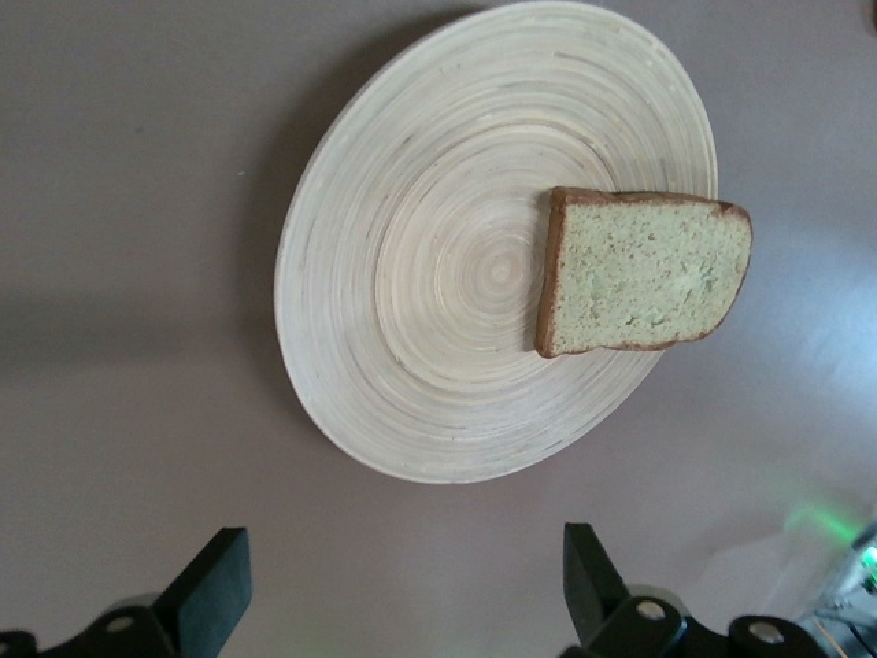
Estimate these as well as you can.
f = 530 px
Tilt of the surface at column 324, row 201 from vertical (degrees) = 58
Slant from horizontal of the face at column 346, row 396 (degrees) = 26
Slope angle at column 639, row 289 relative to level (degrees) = 17
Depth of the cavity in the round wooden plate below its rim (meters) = 0.031
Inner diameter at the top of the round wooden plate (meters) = 0.283
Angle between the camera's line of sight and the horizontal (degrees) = 53
